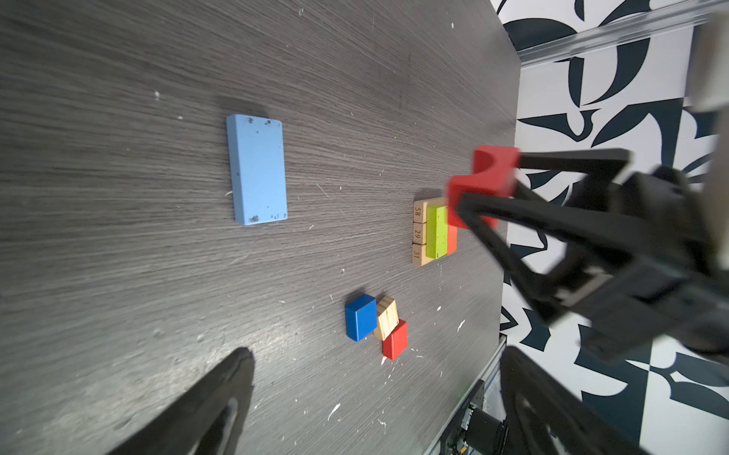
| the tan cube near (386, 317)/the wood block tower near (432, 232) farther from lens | The wood block tower. |
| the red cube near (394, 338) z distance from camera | 11 inches. |
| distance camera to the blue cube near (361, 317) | 9 inches. |
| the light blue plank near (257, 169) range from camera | 6 inches. |
